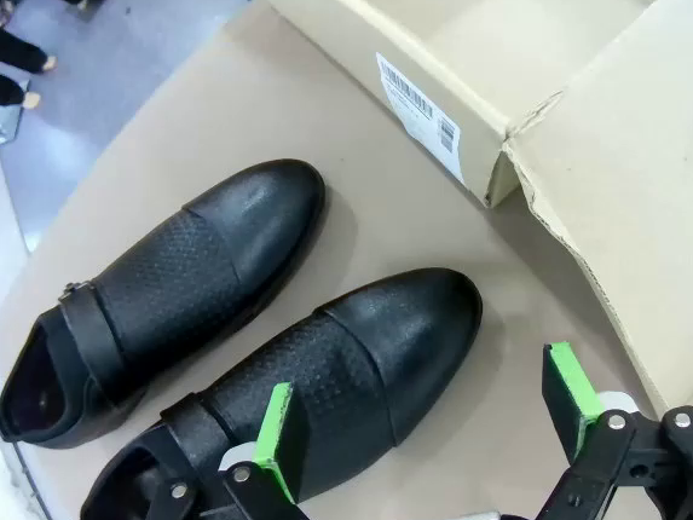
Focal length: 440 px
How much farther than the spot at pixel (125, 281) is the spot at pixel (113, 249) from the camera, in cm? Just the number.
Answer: 9.7
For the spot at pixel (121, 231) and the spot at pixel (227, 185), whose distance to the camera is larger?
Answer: spot at pixel (121, 231)
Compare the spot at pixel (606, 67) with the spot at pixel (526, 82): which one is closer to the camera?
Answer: spot at pixel (606, 67)
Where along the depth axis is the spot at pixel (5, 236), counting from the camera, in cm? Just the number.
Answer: 166.9
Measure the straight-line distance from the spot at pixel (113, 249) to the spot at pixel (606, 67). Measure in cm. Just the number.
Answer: 34.2
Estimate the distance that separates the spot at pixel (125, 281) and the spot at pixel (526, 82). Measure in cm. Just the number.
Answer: 26.4
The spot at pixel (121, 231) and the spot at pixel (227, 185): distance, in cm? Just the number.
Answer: 13.0
